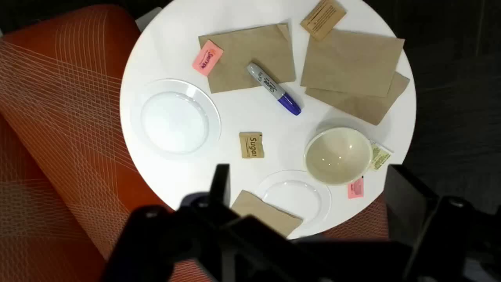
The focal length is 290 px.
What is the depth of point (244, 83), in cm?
55.2
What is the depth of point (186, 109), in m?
0.582
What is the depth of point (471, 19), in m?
1.162
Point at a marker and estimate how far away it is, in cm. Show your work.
Location: (274, 87)
Edges: (249, 64), (299, 113)
Size in the image = √((299 - 249)² + (113 - 64)²) = 70 px
True size ≈ 13.7 cm
Depth = focal length × true size / size in the image = 290 × 13.7 / 70 = 56.8 cm
